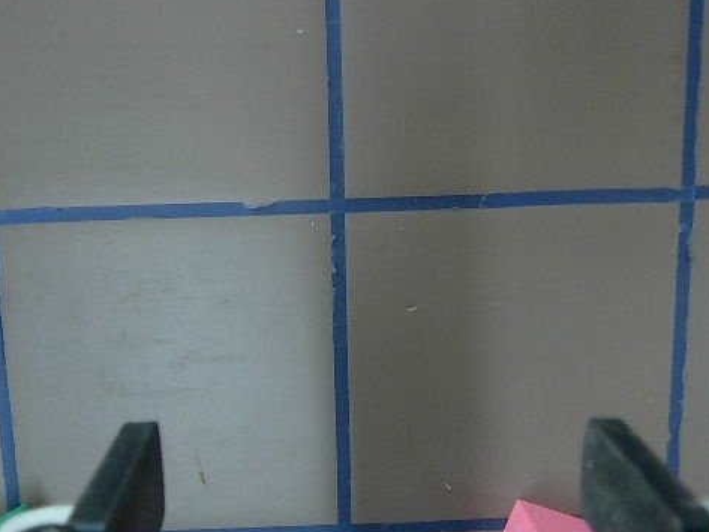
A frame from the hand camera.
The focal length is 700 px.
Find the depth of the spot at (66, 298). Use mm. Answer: 471
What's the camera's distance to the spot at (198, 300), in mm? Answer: 477
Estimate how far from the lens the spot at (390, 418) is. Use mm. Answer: 499
